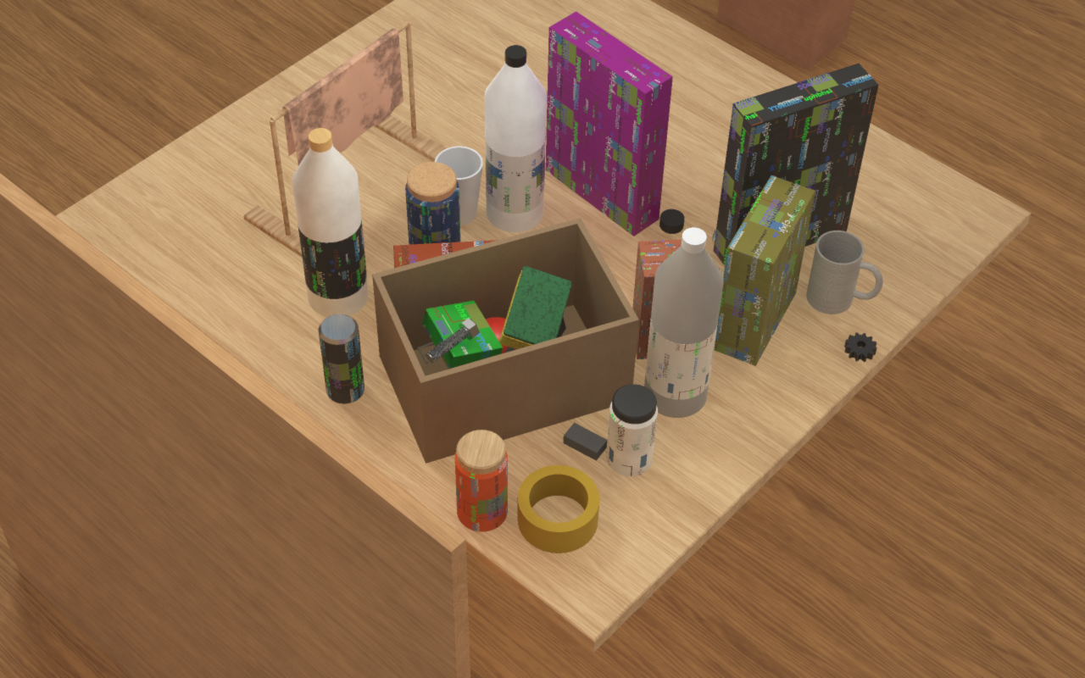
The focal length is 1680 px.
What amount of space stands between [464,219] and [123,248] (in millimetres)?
509

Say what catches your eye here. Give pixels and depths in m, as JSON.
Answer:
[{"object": "jar", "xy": [432, 204], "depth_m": 2.380}, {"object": "can", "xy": [342, 358], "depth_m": 2.229}]

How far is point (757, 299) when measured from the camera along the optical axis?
2.265 m

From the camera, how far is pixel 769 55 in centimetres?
391.0

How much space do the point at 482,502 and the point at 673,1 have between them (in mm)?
2208

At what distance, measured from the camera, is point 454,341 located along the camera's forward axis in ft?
7.241

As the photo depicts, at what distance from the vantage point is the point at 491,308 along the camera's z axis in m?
2.364

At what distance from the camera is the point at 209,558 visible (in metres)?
2.124

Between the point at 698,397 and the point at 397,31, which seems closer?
the point at 698,397

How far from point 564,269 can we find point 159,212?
64.4 cm

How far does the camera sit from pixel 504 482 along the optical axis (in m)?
2.115

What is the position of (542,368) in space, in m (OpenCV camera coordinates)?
(-0.001, 0.038, 2.186)

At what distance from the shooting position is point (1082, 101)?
12.541 ft

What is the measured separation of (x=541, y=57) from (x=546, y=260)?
58.3 centimetres

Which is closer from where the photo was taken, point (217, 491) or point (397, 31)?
point (217, 491)

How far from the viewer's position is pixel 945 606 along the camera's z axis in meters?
2.941

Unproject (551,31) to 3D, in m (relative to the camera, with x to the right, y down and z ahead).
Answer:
(0.013, -0.440, 2.403)

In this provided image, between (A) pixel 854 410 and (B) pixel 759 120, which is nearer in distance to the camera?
(B) pixel 759 120
